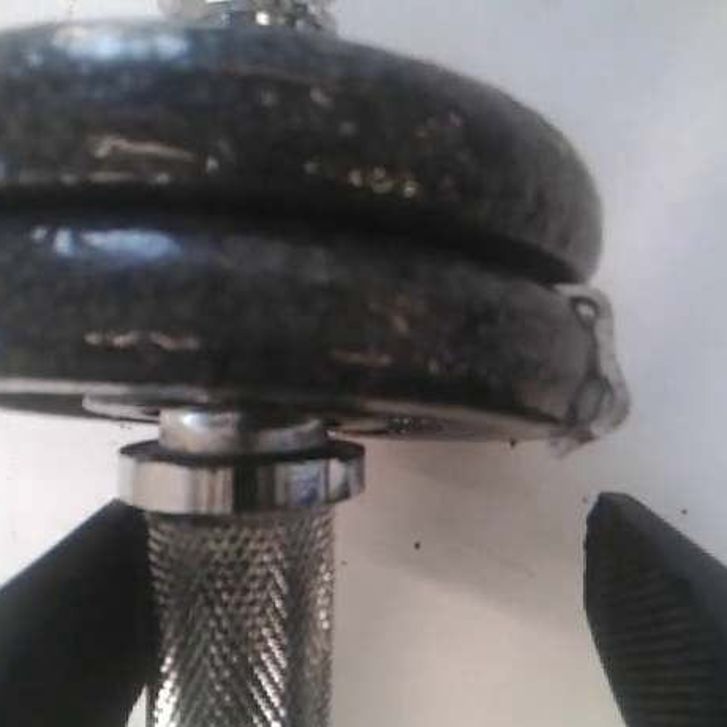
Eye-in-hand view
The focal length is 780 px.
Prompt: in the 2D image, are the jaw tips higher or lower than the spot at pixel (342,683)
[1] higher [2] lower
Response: [1] higher

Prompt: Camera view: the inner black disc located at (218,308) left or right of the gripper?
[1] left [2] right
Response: [1] left

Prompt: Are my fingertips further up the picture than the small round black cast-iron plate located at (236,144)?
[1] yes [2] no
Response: [2] no

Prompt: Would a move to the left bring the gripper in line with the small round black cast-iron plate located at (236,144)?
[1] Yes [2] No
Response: [1] Yes

